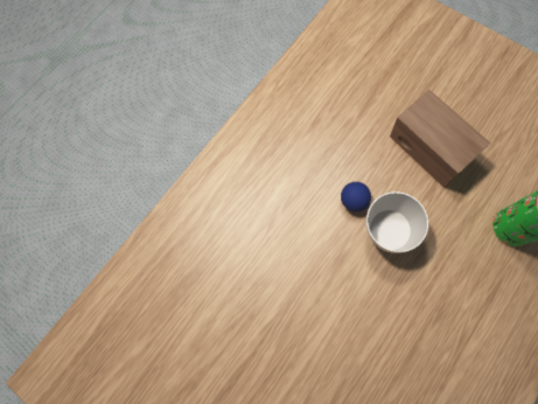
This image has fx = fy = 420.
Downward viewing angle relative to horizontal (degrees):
75 degrees
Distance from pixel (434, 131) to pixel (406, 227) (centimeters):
14 cm
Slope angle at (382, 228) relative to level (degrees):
0 degrees
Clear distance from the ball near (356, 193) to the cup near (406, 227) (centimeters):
1 cm
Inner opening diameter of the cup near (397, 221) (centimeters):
7 cm
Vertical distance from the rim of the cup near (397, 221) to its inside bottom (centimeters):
6 cm
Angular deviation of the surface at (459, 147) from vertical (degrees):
90 degrees
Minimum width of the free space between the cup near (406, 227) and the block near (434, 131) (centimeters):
6 cm
